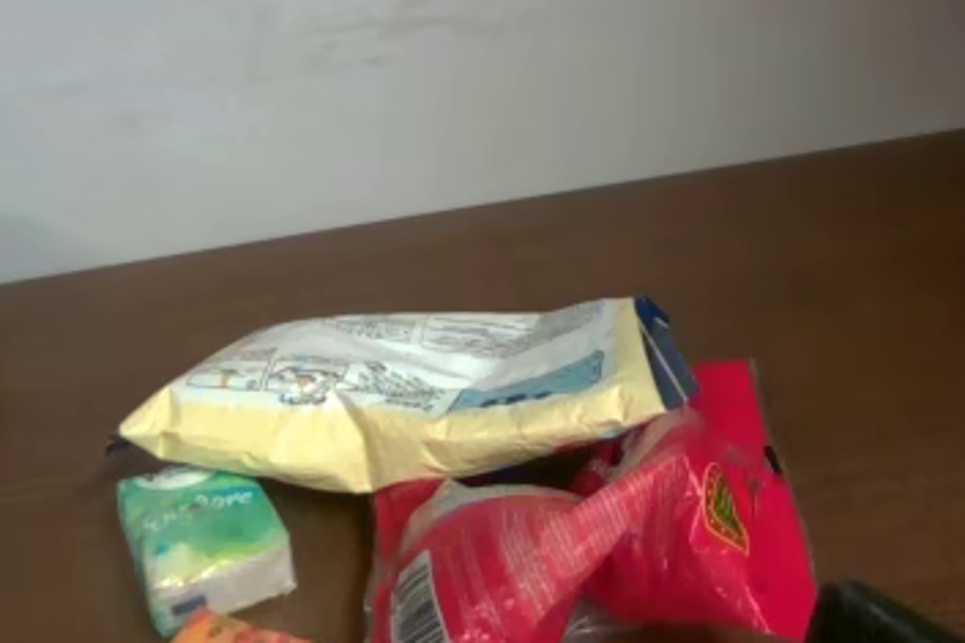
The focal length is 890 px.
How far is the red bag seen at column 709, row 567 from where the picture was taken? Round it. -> 25 cm
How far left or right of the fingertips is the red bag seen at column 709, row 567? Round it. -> right by 10 cm
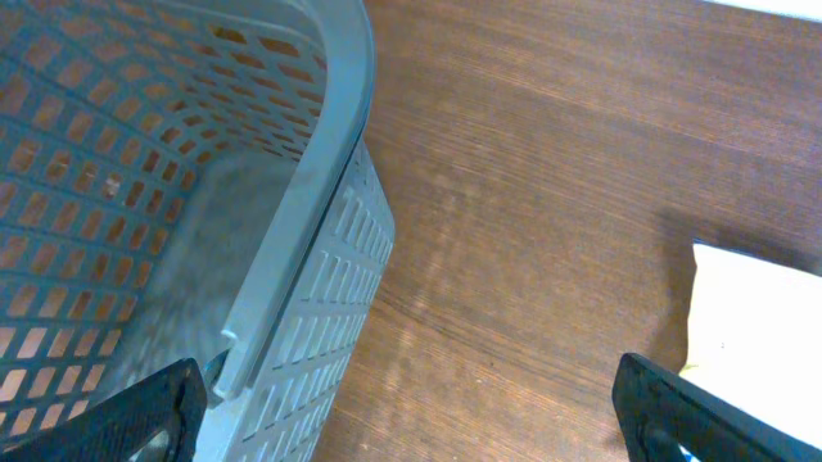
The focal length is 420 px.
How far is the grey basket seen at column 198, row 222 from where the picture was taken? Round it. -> 44 cm
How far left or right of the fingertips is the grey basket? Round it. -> left by 23 cm
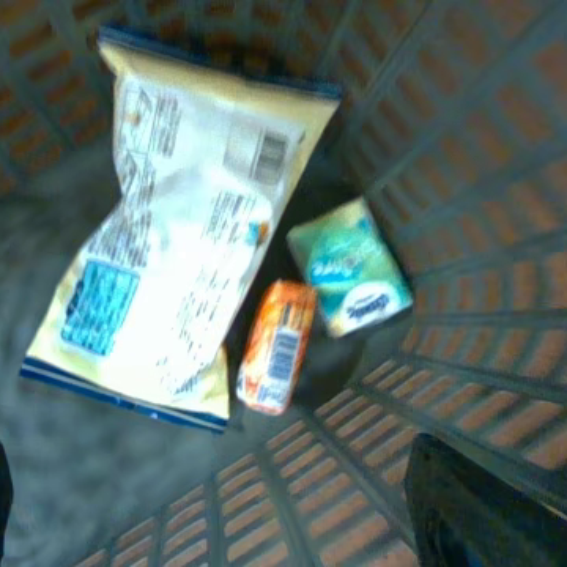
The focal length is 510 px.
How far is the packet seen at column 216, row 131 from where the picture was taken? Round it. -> 28 cm
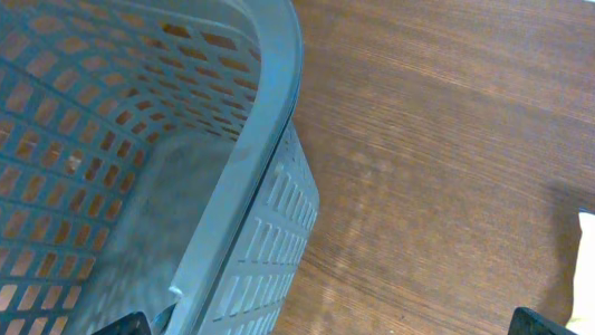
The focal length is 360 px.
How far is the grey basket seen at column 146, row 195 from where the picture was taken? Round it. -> 44 cm
